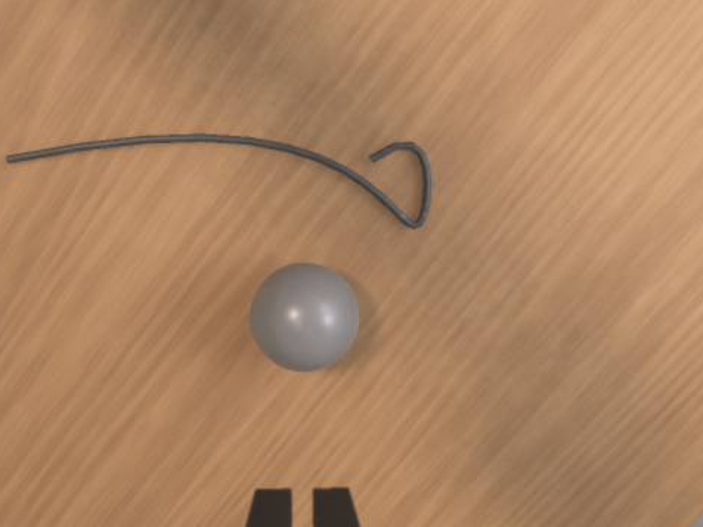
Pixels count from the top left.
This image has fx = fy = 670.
### Depth check: is the ball near (304, 316) in front of point (694, 328) from the camera's point of view?
Yes

### Checking: how far is point (87, 262) from my camera right now? A rough figure will do.
Roughly 365mm

### From this vantage point, how far off is point (269, 6)? A rough figure will do.
Roughly 340mm

### In this photo, does point (42, 325) lie less than 200mm from the point the shot was taken from?
No

### What's the depth of point (445, 279) in this frame? A rough figure will do.
Roughly 373mm

### Find the depth of point (371, 347). A rough figure will do.
Roughly 380mm

